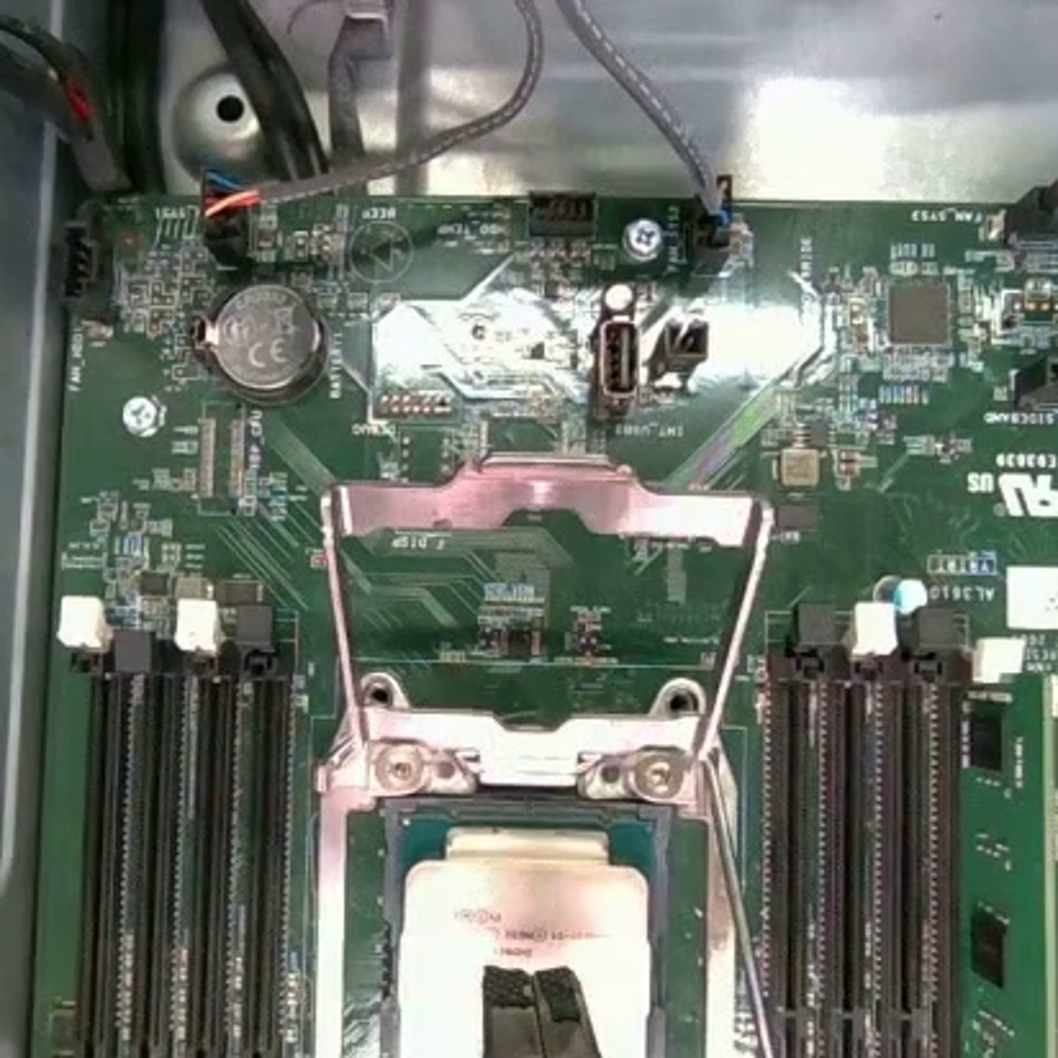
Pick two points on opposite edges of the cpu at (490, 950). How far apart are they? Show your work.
Actual size ≈ 4.4 cm
Edge pixels: (399, 950), (650, 950)
Apparent size = 650 − 399 = 251 px
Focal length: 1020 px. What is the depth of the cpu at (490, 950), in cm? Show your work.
Distance from the camera = focal length × actual size ÷ apparent size = 1020 × 4.4 ÷ 251 = 17.9 cm
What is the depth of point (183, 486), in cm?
19.3
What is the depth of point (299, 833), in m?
0.19
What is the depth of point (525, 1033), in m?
0.13
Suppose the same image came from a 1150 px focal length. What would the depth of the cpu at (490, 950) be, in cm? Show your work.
Distance from the camera = focal length × actual size ÷ apparent size = 1150 × 4.4 ÷ 251 = 20.2 cm
